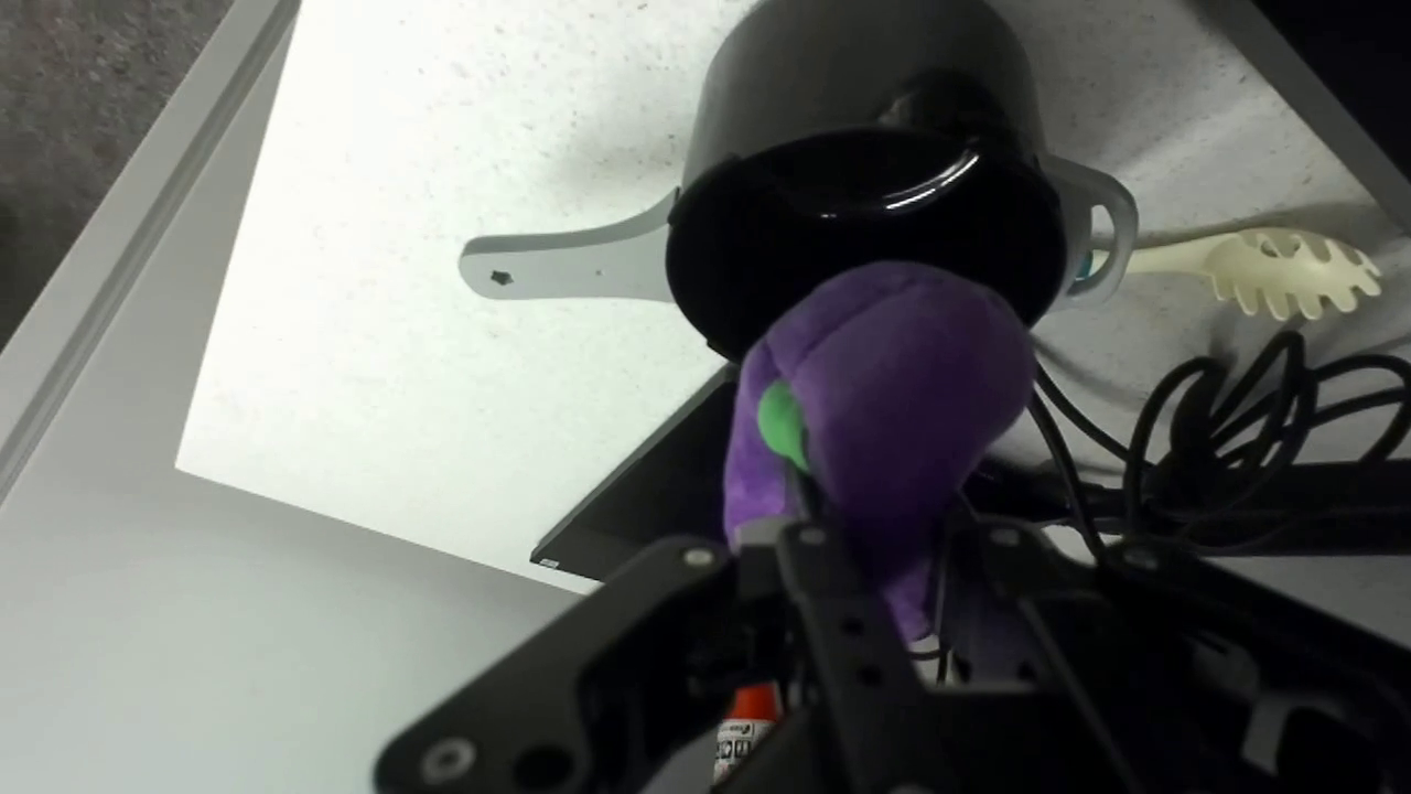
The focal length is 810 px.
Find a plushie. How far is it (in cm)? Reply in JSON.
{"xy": [915, 374], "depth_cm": 14.0}
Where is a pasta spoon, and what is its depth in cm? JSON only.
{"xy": [1285, 270], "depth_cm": 30.6}
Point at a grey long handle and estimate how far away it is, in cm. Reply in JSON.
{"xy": [573, 265], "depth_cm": 25.6}
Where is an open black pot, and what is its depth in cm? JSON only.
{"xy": [859, 88], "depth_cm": 20.7}
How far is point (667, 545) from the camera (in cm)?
12.2
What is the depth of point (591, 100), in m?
0.29
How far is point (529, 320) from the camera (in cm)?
40.8
